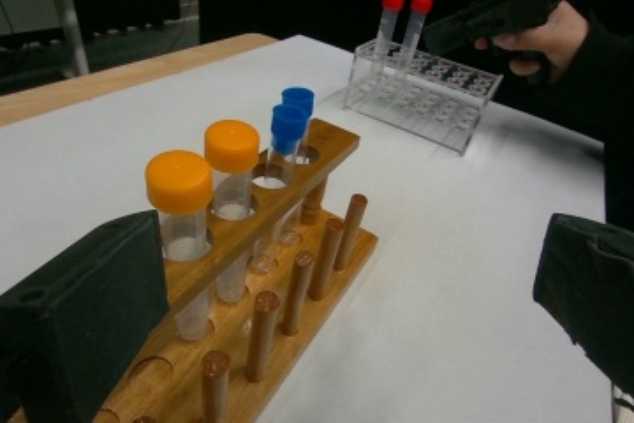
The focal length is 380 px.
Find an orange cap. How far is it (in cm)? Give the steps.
Position in the image: (176, 171)
Edge pixels: (147, 182), (212, 182)
Size in the image = 212 - 147 = 65 px
Actual size ≈ 2.0 cm
Depth = focal length · actual size / size in the image = 380 · 2.0 / 65 = 11.7 cm
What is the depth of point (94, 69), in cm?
181.5
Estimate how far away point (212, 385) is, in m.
0.13
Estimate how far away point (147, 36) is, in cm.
224.4
